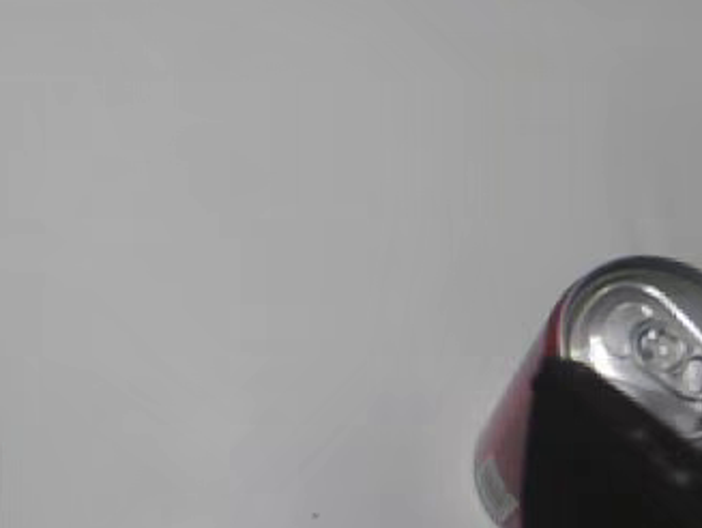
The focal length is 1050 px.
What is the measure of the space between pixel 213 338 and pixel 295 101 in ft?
0.401

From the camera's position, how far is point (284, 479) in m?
0.424

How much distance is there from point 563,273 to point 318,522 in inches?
5.86

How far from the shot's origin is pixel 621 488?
0.323 ft

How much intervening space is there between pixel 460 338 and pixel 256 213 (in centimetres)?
10.2

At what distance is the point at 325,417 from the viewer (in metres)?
0.435

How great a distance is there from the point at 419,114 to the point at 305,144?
0.056 metres

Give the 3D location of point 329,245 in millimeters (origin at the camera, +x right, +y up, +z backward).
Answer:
(-9, 8, -466)

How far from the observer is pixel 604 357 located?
0.311 meters

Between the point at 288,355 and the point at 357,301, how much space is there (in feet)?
0.125

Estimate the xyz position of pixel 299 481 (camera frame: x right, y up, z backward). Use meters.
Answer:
(-0.021, -0.084, -0.425)

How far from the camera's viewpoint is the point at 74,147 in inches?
18.63

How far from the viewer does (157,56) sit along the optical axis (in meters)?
0.497

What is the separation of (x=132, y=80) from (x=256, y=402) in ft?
0.546

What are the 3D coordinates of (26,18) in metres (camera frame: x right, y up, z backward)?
(-0.159, 0.120, -0.499)

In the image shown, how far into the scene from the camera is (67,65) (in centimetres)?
49.0

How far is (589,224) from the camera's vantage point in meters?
0.481

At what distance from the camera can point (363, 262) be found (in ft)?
1.522
